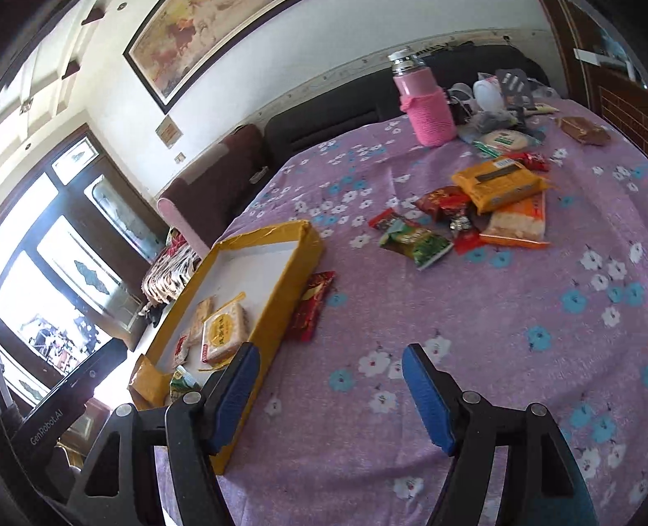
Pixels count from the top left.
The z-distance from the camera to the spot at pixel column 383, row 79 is 117 cm.
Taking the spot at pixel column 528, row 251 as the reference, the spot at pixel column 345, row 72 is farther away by 115 cm.
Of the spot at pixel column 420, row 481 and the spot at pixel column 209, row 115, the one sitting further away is the spot at pixel column 209, row 115.
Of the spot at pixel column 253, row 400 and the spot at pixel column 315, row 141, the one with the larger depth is the spot at pixel column 315, row 141.
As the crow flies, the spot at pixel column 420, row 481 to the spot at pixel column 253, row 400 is 17 cm.
